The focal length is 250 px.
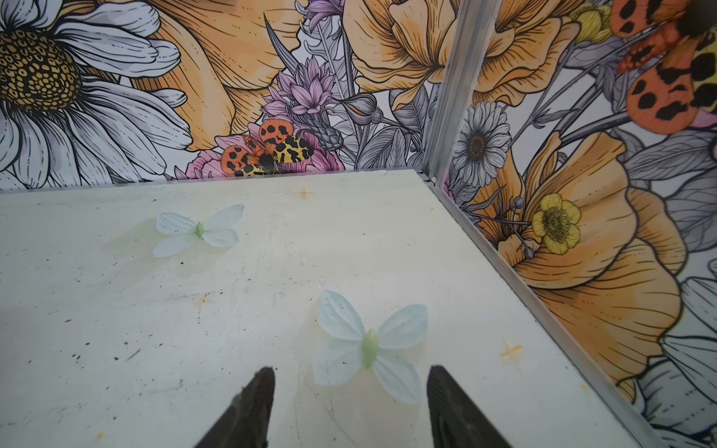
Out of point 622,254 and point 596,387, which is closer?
point 596,387

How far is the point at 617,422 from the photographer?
0.186 meters

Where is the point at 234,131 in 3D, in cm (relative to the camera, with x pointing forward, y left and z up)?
(39.6, 18.7, 15.1)

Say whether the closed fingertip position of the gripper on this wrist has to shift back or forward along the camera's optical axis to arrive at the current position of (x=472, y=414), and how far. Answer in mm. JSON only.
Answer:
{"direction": "back", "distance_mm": 26}

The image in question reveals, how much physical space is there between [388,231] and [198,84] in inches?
12.75

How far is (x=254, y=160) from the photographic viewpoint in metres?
0.430

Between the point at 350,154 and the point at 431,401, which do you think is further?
the point at 350,154

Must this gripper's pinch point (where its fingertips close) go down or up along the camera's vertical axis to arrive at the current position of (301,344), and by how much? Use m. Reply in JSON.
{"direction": "down", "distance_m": 0.036}

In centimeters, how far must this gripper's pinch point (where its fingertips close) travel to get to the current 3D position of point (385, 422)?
11.2

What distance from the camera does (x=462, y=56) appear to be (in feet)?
1.258

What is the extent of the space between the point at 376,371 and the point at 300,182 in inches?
10.70

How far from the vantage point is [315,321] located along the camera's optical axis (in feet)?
0.744

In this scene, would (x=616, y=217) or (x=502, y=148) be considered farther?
(x=502, y=148)

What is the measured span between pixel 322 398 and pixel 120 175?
45.0 centimetres

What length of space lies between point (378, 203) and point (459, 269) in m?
0.139

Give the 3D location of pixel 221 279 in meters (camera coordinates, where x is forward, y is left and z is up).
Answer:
(0.253, 0.132, -0.043)

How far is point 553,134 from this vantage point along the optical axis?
0.283 m

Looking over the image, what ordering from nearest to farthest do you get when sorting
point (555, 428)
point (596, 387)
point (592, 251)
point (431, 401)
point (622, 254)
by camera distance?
point (431, 401) → point (555, 428) → point (596, 387) → point (622, 254) → point (592, 251)

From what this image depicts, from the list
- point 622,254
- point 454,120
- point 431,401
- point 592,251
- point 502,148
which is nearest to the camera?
point 431,401

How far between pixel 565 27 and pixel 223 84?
414mm

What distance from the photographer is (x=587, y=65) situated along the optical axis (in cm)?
24.6

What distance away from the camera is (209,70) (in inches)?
13.45

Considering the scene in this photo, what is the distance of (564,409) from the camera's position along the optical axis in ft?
0.621

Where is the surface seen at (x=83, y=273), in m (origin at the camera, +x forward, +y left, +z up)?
(0.250, 0.269, -0.037)

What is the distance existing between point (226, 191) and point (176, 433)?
274 millimetres

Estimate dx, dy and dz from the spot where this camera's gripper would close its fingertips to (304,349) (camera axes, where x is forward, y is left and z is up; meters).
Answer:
(0.114, 0.039, -0.039)

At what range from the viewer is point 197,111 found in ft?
1.206
